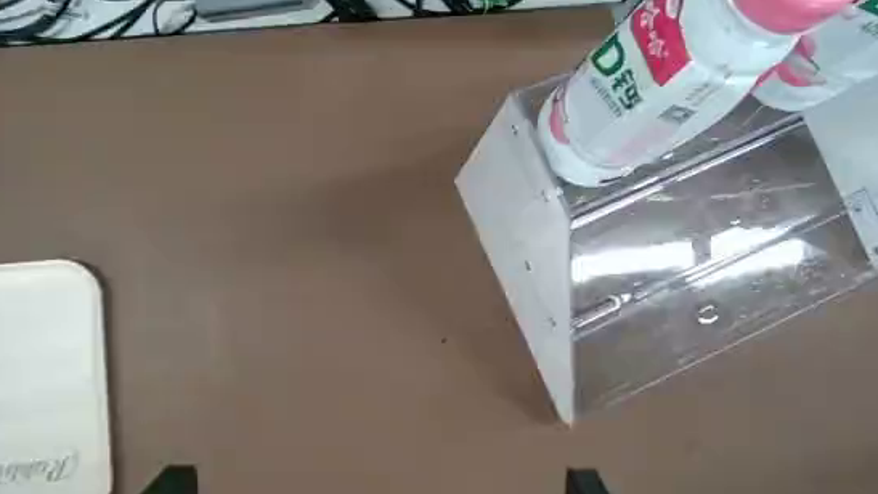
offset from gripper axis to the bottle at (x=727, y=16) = right: 0.112m and up: 0.130m
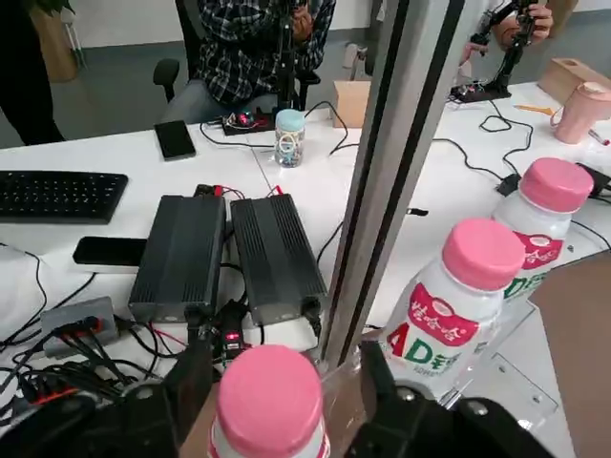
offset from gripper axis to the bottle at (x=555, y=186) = right: 0.167m and up: 0.071m
